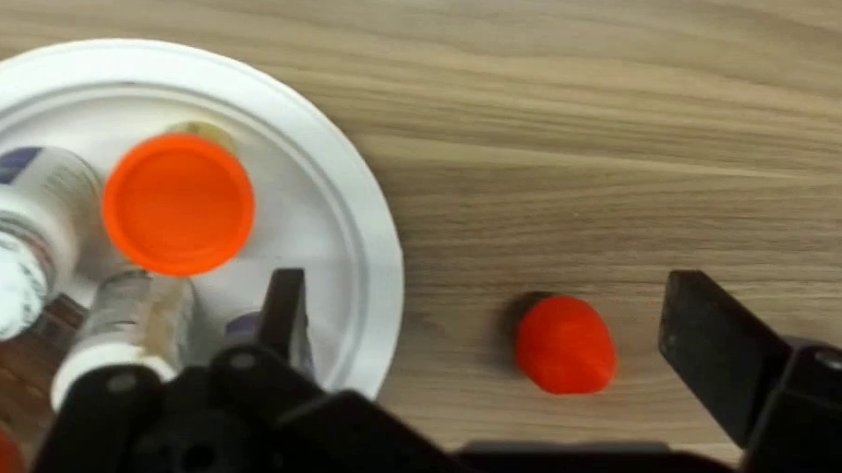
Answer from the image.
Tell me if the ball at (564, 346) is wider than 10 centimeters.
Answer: No
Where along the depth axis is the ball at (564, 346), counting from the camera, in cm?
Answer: 29.3 centimeters or so.
